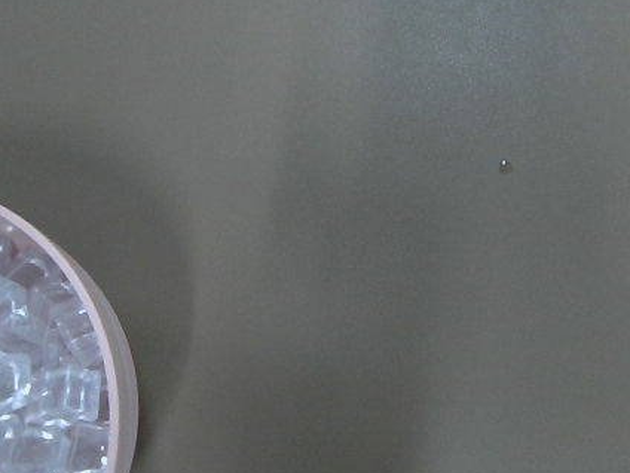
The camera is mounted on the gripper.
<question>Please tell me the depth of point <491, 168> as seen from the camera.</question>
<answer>I'd say 35.7 cm.</answer>
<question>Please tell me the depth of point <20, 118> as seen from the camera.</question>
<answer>I'd say 39.7 cm.</answer>
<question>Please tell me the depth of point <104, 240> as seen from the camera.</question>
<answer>I'd say 38.1 cm.</answer>
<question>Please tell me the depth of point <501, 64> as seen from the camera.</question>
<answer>I'd say 36.3 cm.</answer>
